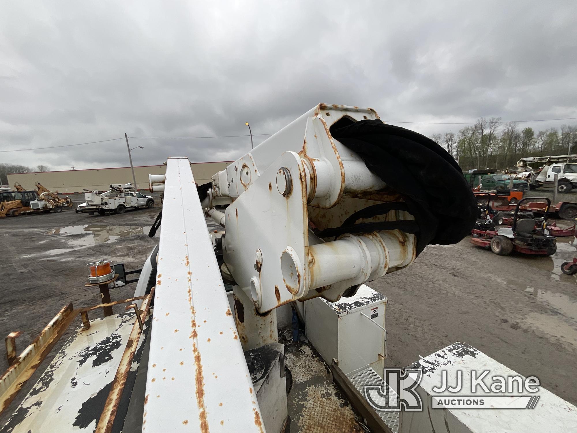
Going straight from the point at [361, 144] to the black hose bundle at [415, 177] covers 0.29 metres.
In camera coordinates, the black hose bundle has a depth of 1.39 metres.
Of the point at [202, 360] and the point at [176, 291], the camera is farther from the point at [176, 291].
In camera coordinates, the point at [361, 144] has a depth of 1.41 metres.
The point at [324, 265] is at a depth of 1.37 metres.
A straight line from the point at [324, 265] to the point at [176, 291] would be 0.68 metres long.
